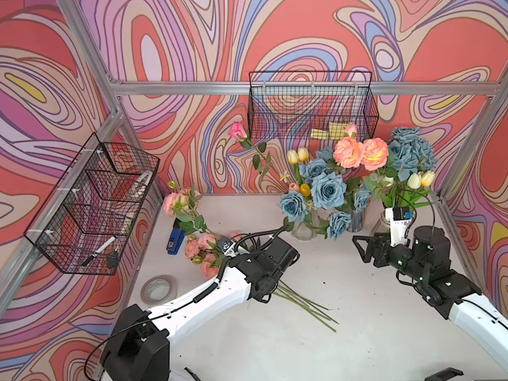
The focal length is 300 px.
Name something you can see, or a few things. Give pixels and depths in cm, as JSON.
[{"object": "magenta rosebud stem", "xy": [238, 130], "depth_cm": 83.6}]
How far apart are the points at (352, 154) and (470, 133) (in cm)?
61.8
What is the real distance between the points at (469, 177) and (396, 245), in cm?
63.2
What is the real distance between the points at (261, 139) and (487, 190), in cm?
80.3
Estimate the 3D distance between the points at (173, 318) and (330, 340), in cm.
54.2
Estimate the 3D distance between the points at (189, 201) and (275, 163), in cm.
38.9
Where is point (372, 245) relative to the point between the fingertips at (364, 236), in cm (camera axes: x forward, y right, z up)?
-9.8, -0.6, -1.7
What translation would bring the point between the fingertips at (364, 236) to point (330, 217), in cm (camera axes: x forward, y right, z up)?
-1.4, -9.0, 4.9
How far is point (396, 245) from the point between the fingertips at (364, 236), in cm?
11.0
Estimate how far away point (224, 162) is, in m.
1.150
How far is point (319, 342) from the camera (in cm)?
86.0
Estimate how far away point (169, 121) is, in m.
1.010
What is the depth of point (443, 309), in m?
0.563
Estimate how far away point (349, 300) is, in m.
0.936
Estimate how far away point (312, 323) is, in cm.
89.7
